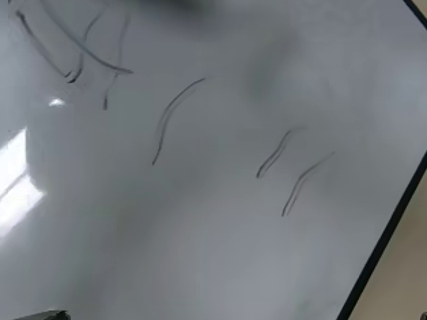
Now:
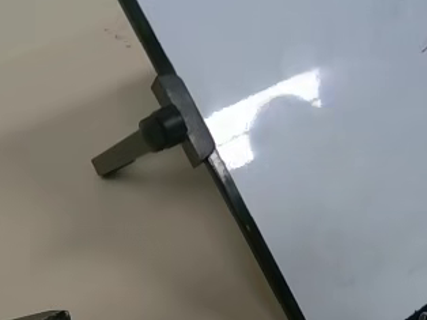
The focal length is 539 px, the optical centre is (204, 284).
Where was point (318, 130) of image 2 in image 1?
out of view
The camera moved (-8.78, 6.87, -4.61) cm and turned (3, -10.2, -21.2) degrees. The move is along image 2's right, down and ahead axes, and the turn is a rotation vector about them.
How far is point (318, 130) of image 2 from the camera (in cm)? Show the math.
In image 1: out of view, so can't triangulate
Depth ≈ 17.2 cm
